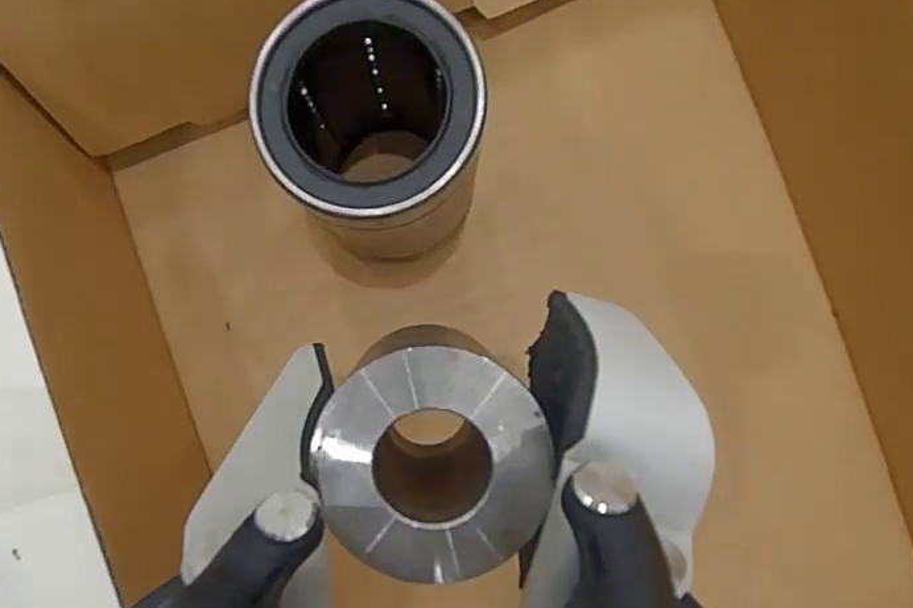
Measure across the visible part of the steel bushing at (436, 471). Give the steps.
True size ~ 4.0 cm
Opposite edges: (383, 354), (482, 574)
Size in pixels = sqrt((482 - 383)**2 + (574 - 354)**2) = 241 px
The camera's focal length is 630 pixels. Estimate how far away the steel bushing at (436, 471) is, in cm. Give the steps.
Distance from the camera = focal length * true size / size in pixels = 630 * 4.0 / 241 = 10.5 cm
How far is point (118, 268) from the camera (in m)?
0.196
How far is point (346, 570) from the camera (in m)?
0.201
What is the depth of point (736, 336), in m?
0.187
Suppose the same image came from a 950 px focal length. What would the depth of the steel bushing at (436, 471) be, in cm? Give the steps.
Distance from the camera = focal length * true size / size in pixels = 950 * 4.0 / 241 = 15.8 cm
